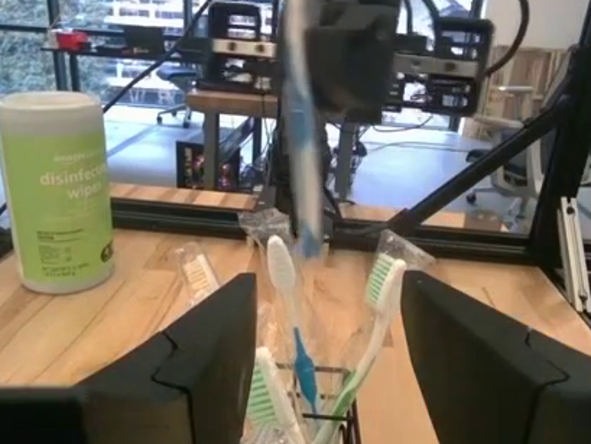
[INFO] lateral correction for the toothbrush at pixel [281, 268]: 16 millimeters left
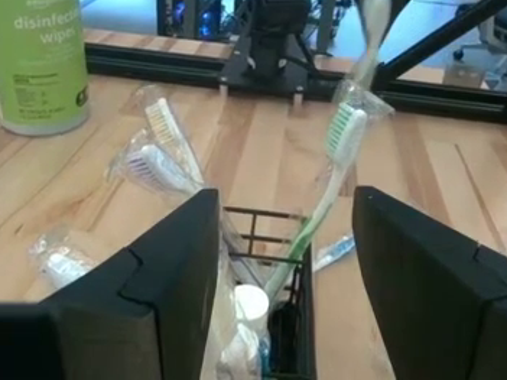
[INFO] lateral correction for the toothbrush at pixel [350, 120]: 39 millimeters right
